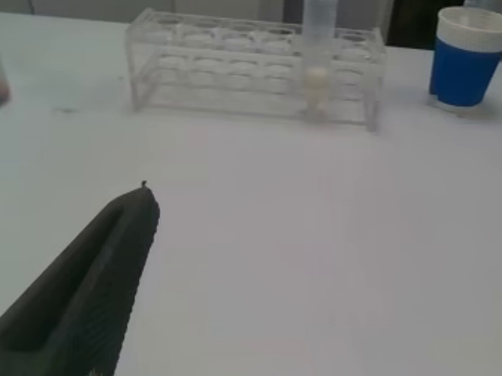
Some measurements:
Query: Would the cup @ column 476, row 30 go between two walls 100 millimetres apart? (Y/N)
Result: Y.
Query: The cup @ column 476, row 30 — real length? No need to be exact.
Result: 98 millimetres.
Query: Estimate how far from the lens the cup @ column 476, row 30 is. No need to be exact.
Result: 454 millimetres.
